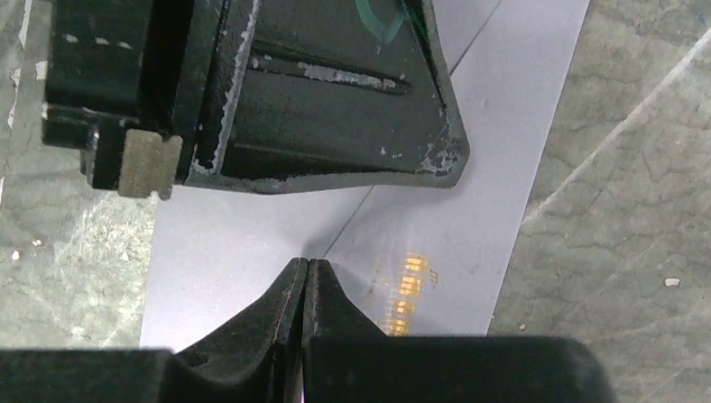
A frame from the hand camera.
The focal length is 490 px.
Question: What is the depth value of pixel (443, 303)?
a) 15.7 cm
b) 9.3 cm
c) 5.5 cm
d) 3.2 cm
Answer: a) 15.7 cm

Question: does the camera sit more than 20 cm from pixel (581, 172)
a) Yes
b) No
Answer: b) No

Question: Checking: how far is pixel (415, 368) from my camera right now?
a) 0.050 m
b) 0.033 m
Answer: b) 0.033 m

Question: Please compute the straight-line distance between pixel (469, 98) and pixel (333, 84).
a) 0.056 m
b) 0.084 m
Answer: a) 0.056 m

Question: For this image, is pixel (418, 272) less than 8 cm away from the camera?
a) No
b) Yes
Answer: a) No

